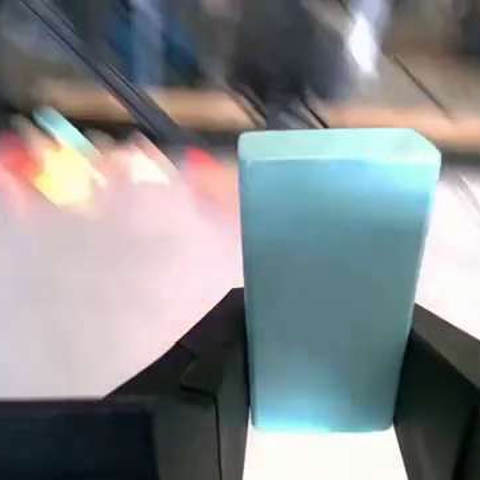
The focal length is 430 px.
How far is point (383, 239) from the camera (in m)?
0.070
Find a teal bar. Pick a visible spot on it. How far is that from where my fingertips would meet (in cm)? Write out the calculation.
Where the fingertips would meet: at (305, 313), depth ≈ 10.9 cm
Teal bar: at (335, 267), depth ≈ 7.3 cm
Forward = object depth - fingertip depth = 7.3 - 10.9 = -3.6 cm
Right of the fingertips ≈ 0.1 cm
Down from the fingertips ≈ -1.4 cm
Distance = √(forward² + right² + down²) = √((-3.6)² + 0.1² + (-1.4)²) = 3.9 cm
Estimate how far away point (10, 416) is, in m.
0.034
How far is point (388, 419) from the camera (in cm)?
8.9
